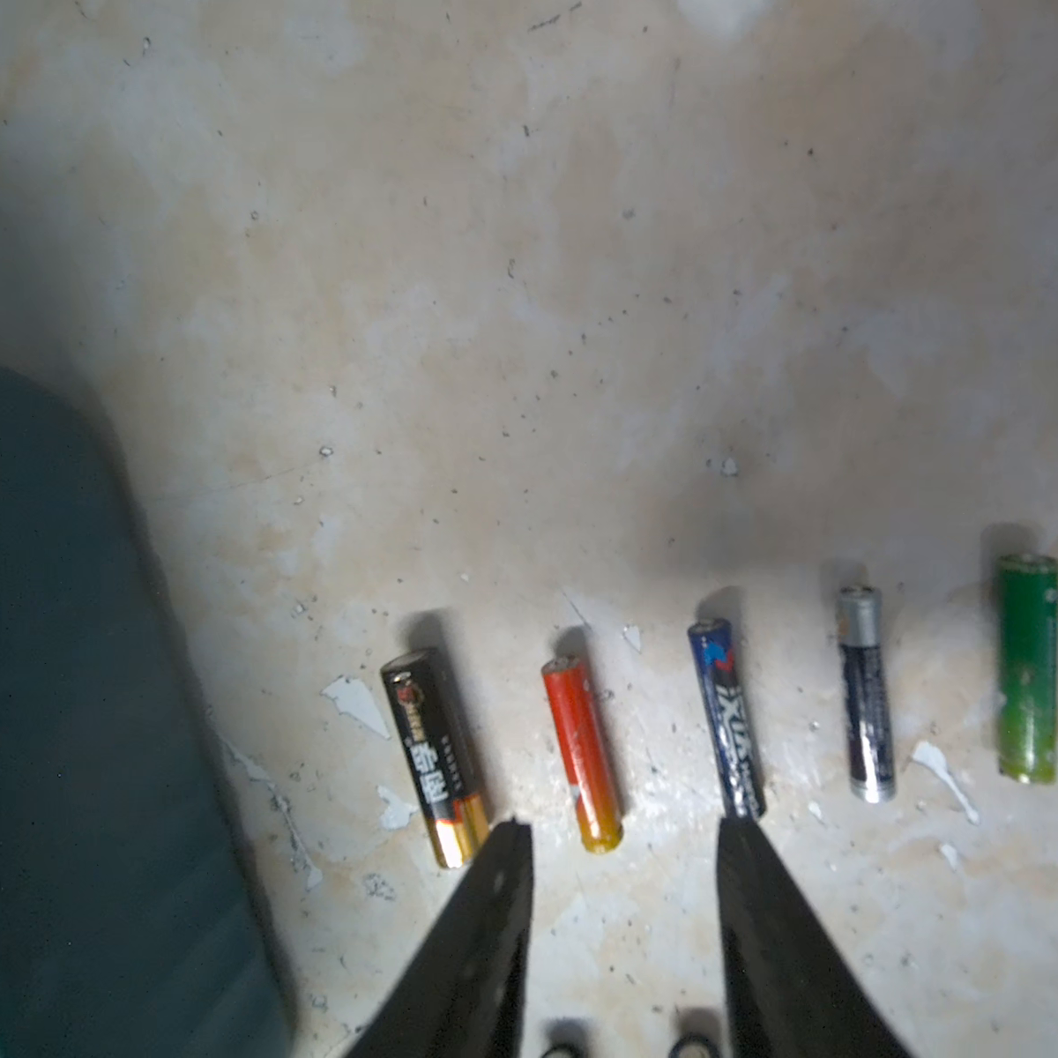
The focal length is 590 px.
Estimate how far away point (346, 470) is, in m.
0.150
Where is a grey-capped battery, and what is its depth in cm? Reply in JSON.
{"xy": [859, 600], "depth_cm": 12.3}
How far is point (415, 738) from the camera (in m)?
0.141
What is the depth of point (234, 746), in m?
0.169
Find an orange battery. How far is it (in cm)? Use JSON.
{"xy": [565, 670], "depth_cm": 13.6}
